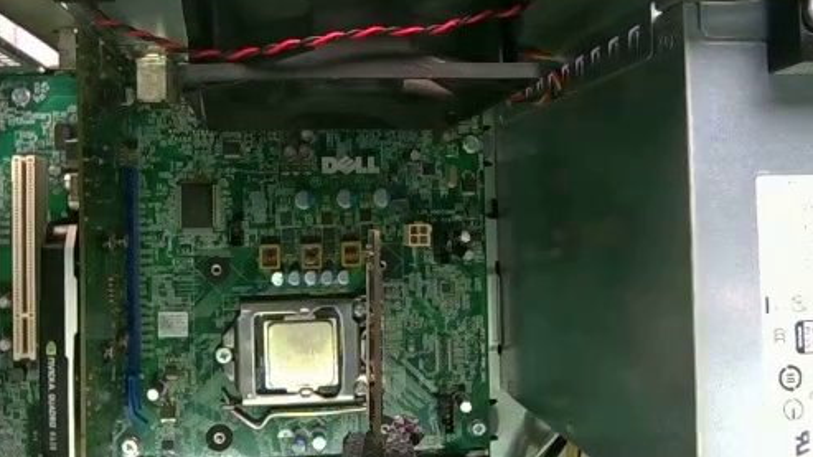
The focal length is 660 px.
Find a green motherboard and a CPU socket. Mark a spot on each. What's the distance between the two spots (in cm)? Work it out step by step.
Green motherboard: pixel (213, 228), depth ≈ 29.5 cm
CPU socket: pixel (294, 355), depth ≈ 29.2 cm
Gap in the image plane ≈ 6.7 cm
Depth gap = 29.5 - 29.2 = 0.3 cm
Straight-line distance = sqrt(gap in the image plane^2 + depth gap^2) = sqrt(6.7^2 + 0.3^2) = 6.7 cm
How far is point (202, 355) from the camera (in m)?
0.294
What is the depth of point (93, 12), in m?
0.167
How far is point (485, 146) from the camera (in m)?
0.315
